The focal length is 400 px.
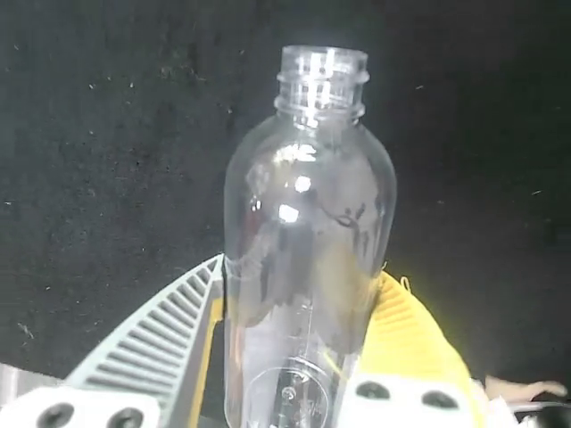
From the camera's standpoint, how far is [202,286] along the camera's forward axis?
11.1 cm

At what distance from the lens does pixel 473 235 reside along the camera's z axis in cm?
19.7

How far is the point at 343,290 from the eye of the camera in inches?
3.81

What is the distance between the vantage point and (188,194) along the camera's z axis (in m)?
0.199

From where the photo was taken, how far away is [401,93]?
0.578ft

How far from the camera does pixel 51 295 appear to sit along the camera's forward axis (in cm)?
22.7

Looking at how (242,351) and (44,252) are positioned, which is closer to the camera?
(242,351)

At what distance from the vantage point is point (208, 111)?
184mm

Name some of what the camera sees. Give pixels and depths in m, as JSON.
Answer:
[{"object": "uncapped bottle", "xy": [308, 178], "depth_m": 0.090}]

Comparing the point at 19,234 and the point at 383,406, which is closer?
the point at 383,406

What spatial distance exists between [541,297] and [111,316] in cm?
22.8

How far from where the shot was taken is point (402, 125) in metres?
0.181

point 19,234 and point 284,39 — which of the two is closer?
point 284,39

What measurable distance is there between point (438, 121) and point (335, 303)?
0.117 metres

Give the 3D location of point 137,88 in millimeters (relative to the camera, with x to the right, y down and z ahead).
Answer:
(-61, -54, 183)

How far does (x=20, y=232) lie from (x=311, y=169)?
189 mm

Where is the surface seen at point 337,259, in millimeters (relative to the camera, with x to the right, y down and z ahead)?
(15, 12, 94)

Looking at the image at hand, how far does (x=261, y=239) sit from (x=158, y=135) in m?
0.115
